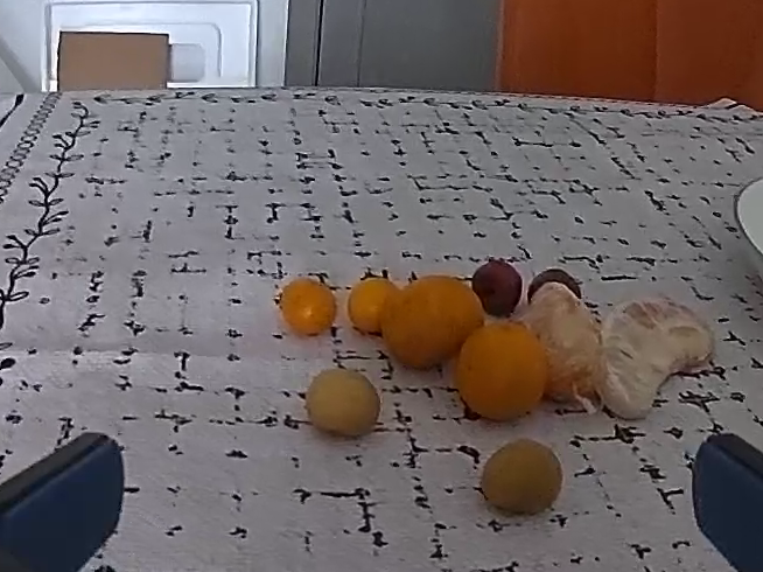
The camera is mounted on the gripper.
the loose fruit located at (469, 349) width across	3.8 cm.
